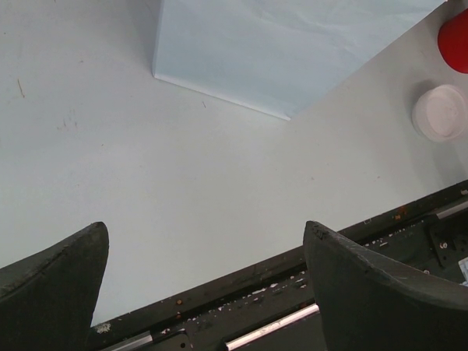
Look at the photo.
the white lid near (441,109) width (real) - 9.9 centimetres
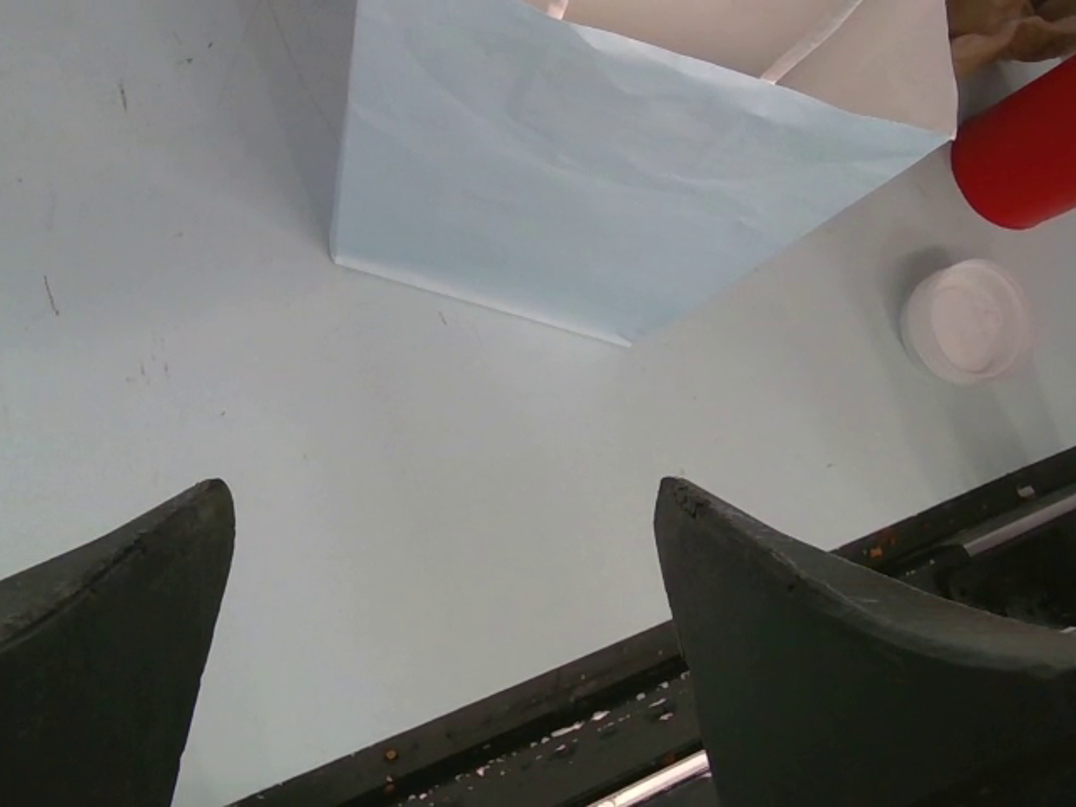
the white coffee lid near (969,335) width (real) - 9.9 centimetres
